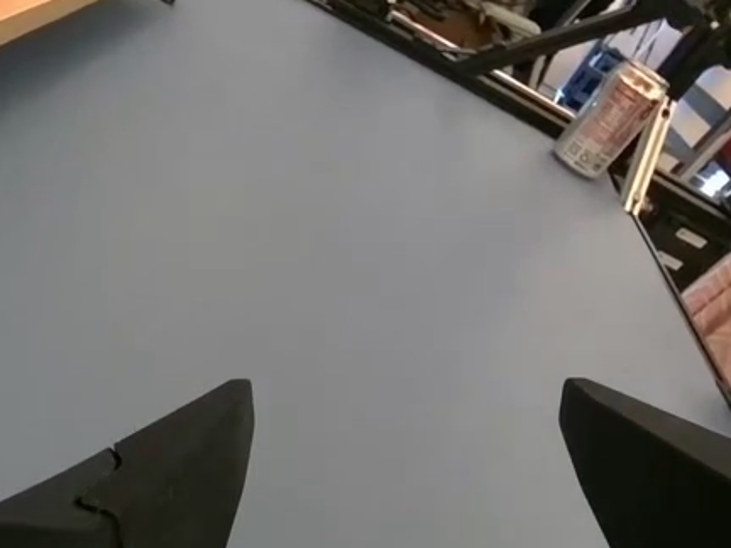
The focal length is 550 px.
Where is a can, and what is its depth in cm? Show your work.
Position in the image: (613, 117)
Opposite edges: (589, 101), (636, 137)
Size in pixels = √((636 − 589)² + (137 − 101)²) = 59 px
Physical size ≈ 6.6 cm
Distance = focal length × physical size ÷ size in pixels = 550 × 6.6 ÷ 59 = 61.5 cm
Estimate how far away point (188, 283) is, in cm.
25.2
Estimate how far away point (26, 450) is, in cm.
16.8
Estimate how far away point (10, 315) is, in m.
0.20
